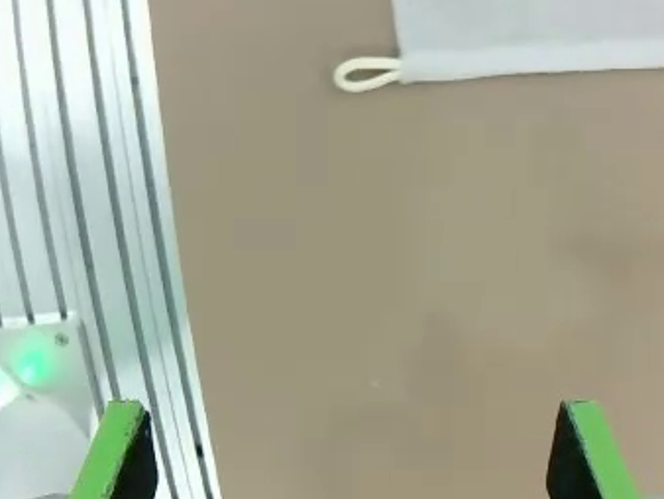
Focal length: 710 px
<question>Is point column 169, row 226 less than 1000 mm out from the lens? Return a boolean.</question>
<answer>true</answer>
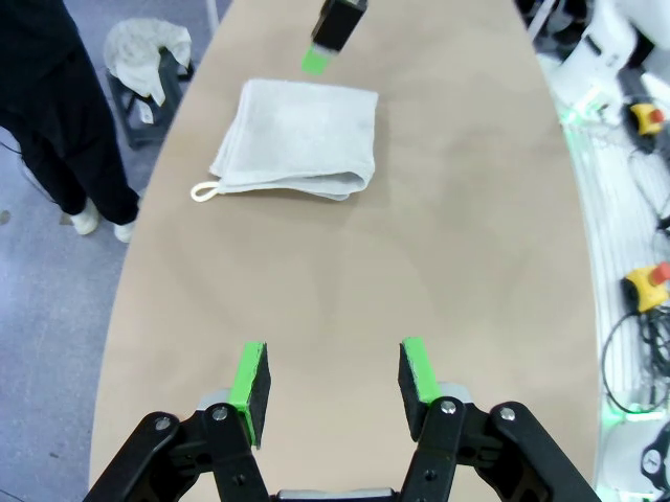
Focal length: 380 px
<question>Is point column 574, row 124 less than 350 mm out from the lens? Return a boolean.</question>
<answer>false</answer>
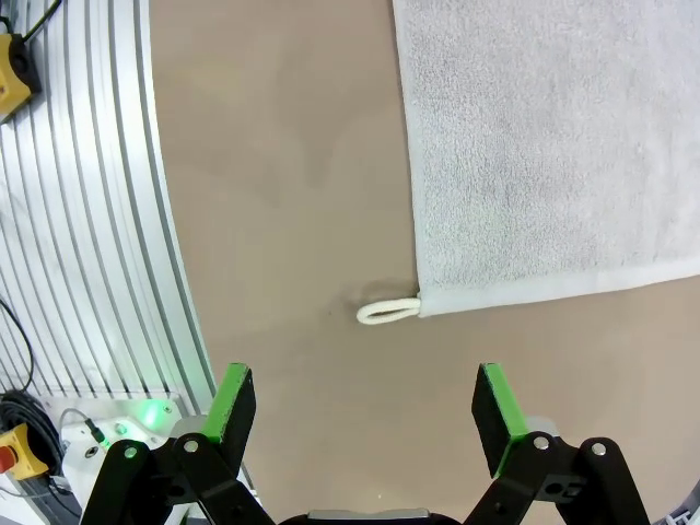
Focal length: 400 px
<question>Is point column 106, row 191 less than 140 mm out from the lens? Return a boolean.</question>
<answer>false</answer>
